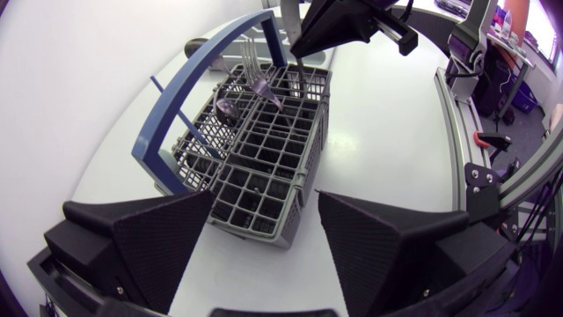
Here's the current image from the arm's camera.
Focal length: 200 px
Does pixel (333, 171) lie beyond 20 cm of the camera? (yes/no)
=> yes
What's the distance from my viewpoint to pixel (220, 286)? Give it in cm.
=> Depth: 21.9 cm.
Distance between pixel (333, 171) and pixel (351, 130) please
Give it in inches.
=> Roughly 3.4 in.
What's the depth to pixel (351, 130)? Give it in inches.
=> Somewhere near 12.9 in.
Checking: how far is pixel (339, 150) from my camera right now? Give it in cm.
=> Roughly 31.2 cm.
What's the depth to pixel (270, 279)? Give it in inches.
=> Its depth is about 8.6 in.
